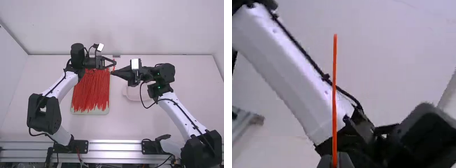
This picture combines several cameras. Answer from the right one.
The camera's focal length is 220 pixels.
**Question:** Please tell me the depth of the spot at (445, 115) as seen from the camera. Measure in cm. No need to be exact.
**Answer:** It's about 26cm away.

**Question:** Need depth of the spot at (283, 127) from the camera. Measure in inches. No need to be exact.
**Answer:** Depth: 34in.

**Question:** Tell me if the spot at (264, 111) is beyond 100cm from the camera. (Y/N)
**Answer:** N

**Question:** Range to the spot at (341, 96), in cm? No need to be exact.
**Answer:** It's 29cm away.

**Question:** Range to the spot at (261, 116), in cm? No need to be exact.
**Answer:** 86cm, roughly.

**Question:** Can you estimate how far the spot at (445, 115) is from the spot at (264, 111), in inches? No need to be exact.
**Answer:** Looks like 29in.

